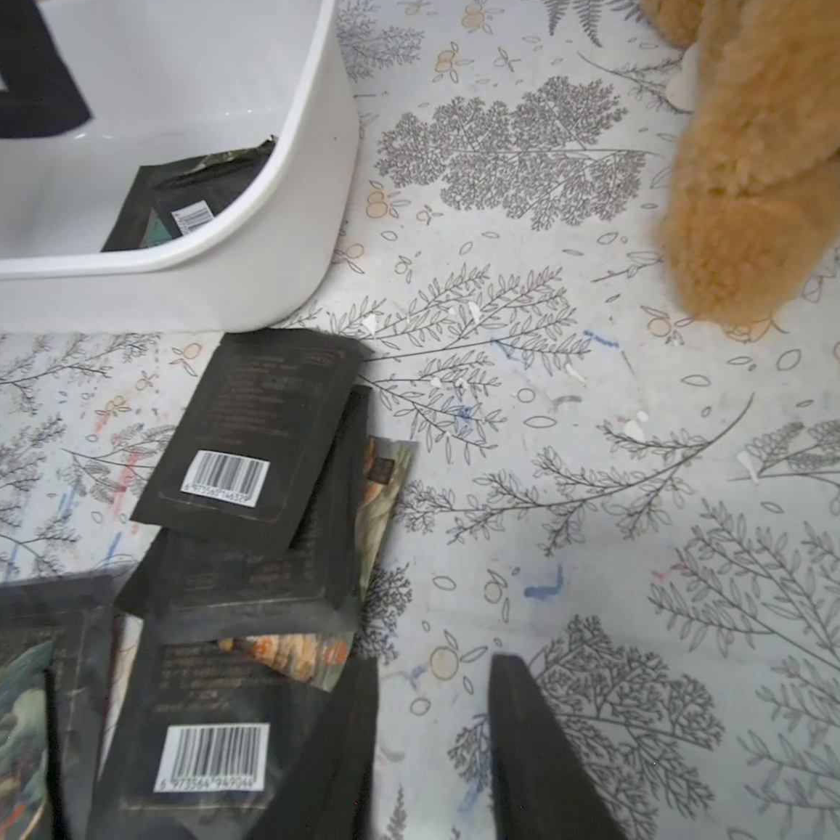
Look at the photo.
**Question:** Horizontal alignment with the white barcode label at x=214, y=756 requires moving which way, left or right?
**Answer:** Left

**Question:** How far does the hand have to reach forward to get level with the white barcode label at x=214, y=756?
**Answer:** 3 cm

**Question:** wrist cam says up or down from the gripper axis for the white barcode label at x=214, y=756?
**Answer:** Down

